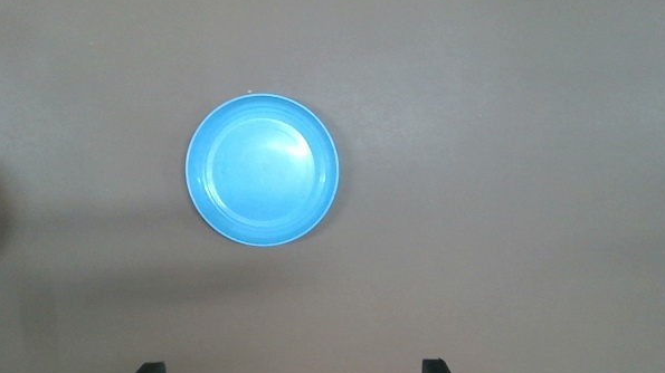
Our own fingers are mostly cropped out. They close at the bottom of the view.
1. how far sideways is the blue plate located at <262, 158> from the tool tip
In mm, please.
left by 67
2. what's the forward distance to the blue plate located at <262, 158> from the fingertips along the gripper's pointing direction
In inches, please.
16.7
